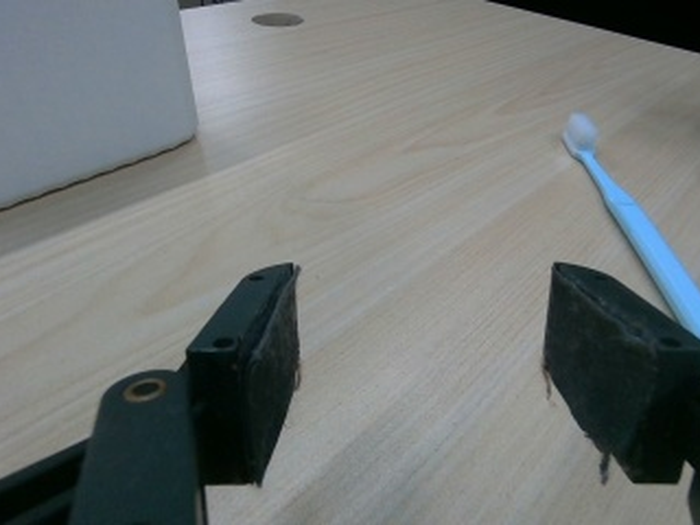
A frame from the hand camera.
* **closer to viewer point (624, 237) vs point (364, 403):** Point (364, 403)
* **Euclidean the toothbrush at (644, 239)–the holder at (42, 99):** 25.2 cm
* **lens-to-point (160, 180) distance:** 22.9 cm
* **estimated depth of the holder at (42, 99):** 19.4 cm
